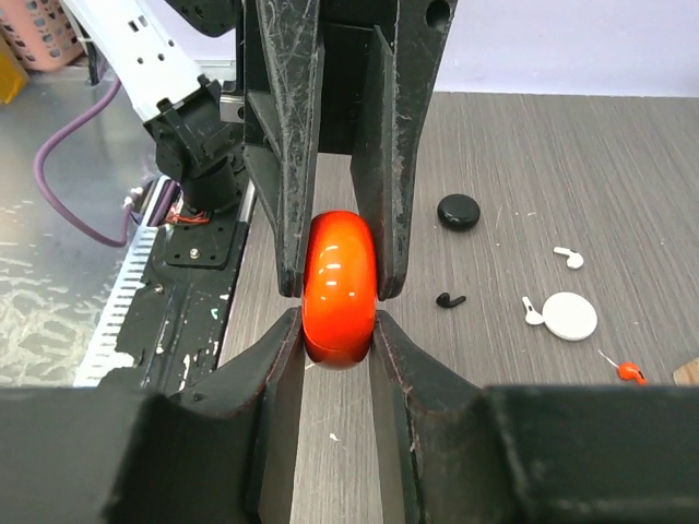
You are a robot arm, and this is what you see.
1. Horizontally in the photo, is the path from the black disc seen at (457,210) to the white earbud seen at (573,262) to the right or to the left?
Right
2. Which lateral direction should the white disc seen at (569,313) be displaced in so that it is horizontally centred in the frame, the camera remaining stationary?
Left
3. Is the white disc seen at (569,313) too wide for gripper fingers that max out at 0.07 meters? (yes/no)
No
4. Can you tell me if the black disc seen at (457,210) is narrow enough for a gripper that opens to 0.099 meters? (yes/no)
Yes
